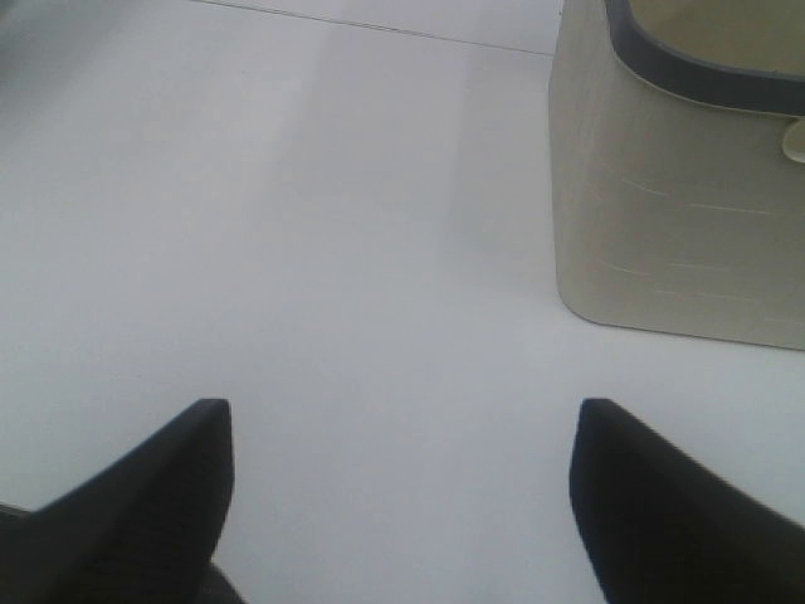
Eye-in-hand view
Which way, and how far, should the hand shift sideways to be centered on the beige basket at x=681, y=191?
Right 152 millimeters.
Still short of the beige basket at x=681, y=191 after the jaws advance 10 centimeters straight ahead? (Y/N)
Y.
